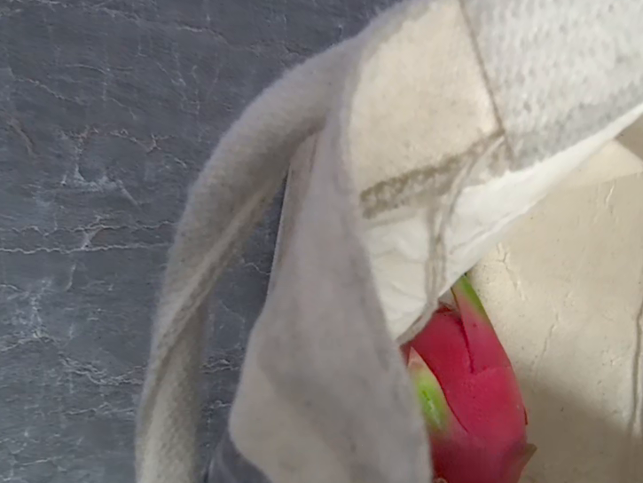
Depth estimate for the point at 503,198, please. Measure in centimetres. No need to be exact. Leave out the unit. 11
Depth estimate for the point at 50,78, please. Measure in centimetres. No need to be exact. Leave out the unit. 33
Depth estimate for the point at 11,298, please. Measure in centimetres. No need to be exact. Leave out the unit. 31
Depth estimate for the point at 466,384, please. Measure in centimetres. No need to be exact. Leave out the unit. 26
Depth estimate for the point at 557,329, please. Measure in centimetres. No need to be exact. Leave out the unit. 33
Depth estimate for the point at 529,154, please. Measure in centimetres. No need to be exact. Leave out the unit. 10
